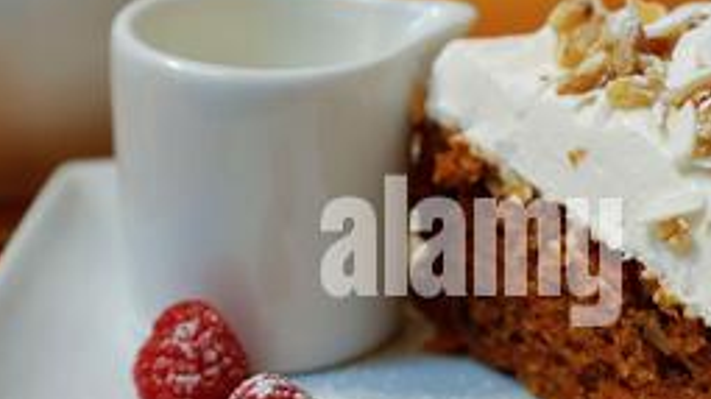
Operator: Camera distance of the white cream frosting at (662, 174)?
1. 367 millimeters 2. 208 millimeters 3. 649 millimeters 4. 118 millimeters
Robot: 1
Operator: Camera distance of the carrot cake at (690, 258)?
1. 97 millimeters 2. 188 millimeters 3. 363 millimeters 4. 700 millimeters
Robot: 3
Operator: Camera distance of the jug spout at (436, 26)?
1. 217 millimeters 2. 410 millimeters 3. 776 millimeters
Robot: 2
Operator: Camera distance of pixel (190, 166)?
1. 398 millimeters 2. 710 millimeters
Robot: 1
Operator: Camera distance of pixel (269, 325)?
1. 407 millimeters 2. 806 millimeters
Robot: 1
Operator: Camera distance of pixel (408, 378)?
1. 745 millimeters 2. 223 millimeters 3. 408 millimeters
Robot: 3
